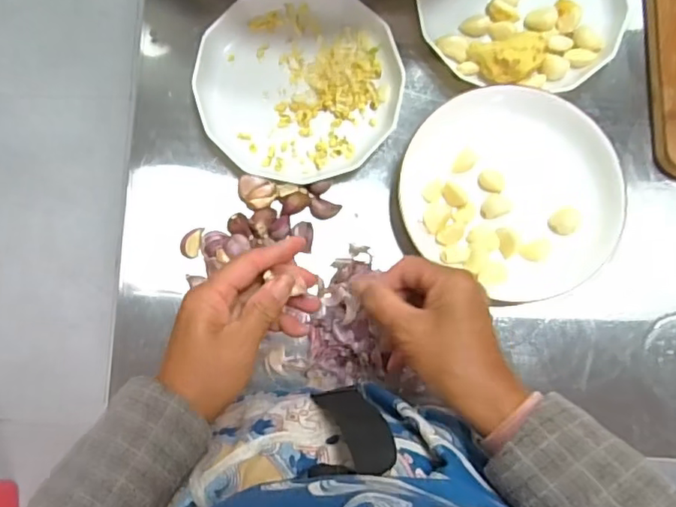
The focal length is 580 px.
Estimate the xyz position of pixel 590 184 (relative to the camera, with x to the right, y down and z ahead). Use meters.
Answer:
(0.225, -0.064, 0.565)

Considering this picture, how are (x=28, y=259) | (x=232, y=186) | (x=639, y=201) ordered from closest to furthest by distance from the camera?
(x=232, y=186)
(x=639, y=201)
(x=28, y=259)

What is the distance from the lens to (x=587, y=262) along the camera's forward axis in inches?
22.53

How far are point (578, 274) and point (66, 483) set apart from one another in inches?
18.32

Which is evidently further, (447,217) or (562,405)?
(447,217)

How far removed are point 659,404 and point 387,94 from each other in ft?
1.262

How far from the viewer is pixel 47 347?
127.7 centimetres

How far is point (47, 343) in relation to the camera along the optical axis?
4.192ft

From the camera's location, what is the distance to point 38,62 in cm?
130.9

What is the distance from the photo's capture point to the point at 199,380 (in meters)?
0.370

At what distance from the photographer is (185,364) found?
1.218ft

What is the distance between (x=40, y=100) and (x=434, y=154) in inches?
44.64

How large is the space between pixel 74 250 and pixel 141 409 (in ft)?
3.561

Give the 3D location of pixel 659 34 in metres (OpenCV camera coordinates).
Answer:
(0.307, -0.216, 0.612)

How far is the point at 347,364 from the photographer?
1.796ft

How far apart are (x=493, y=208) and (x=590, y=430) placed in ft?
0.839

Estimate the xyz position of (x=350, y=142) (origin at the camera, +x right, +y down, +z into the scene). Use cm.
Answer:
(0.8, -11.1, 57.7)

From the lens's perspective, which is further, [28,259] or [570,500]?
[28,259]

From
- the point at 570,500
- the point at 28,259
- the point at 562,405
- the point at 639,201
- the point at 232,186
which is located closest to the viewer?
the point at 570,500

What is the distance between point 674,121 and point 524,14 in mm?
176

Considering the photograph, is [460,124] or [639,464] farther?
[460,124]

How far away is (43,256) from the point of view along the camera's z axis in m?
1.284

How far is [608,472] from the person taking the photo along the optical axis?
33.9cm
